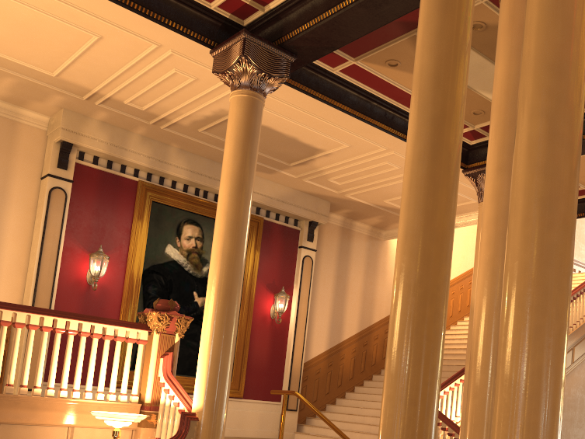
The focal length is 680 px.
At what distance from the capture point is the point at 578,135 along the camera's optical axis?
3.53 m

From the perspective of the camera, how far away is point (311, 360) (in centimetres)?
1377

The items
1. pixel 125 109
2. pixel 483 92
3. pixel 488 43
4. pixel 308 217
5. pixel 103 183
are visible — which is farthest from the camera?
pixel 308 217

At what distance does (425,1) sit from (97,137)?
7.65 meters

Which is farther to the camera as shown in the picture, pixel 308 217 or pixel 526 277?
pixel 308 217

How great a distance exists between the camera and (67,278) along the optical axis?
428 inches

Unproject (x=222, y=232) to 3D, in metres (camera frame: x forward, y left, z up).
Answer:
(6.98, 0.70, -0.14)

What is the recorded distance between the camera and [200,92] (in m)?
9.76

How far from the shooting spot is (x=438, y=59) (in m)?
4.33

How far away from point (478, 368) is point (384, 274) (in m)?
11.1

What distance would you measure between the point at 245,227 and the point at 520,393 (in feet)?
14.0

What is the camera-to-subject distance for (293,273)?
13.5 metres

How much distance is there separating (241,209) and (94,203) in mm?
5030

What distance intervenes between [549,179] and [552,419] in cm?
122

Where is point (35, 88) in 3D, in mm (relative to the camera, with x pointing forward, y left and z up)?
(10341, 3605, 1775)

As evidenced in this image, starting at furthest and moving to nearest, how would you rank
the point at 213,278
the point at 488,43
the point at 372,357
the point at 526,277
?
the point at 372,357, the point at 488,43, the point at 213,278, the point at 526,277

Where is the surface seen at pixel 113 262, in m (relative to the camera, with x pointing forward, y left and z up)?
(11.36, 2.89, -0.72)

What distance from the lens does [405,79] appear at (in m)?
8.42

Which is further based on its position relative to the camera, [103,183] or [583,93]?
[103,183]

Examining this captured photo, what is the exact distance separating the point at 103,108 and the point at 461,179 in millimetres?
5828

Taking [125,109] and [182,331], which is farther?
[125,109]

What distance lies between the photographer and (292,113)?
33.0ft

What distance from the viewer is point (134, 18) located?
322 inches
